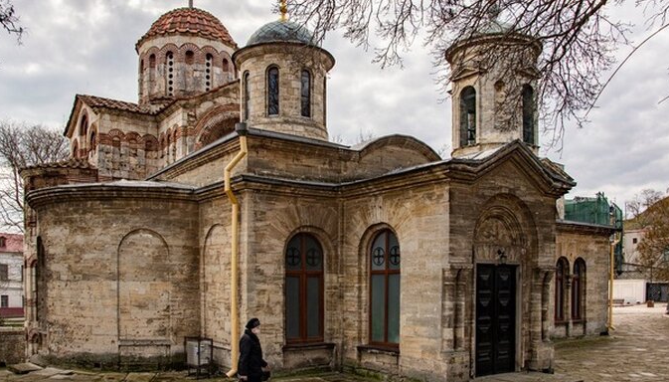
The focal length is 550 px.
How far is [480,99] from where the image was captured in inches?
612

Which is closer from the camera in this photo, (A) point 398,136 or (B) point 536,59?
(B) point 536,59

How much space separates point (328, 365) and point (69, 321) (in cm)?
551

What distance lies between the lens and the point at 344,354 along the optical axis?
10922 mm

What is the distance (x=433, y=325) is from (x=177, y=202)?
19.8 ft

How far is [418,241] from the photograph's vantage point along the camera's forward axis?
961 centimetres

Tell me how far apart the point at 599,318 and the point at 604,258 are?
6.50 ft

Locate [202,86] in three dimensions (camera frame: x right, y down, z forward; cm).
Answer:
(-521, -413, 2150)

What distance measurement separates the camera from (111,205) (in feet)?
37.6

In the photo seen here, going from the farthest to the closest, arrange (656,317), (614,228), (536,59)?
1. (656,317)
2. (614,228)
3. (536,59)

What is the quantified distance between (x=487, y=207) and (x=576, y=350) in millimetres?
7093

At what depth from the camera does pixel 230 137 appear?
1164 cm

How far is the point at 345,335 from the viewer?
10983mm

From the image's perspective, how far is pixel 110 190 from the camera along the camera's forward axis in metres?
11.4

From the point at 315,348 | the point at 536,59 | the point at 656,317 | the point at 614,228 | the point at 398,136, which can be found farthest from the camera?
the point at 656,317

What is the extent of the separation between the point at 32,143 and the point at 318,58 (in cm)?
2145

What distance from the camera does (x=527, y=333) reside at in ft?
34.1

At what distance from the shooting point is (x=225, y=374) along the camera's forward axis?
34.4 ft

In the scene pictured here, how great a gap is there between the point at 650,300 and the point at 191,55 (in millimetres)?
30199

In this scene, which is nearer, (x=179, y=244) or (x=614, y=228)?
(x=179, y=244)

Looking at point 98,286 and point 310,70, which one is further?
point 310,70

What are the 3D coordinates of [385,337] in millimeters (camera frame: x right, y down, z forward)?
(962, 2784, 10408)

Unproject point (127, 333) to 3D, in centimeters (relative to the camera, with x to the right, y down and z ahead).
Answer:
(-425, 293, 1124)
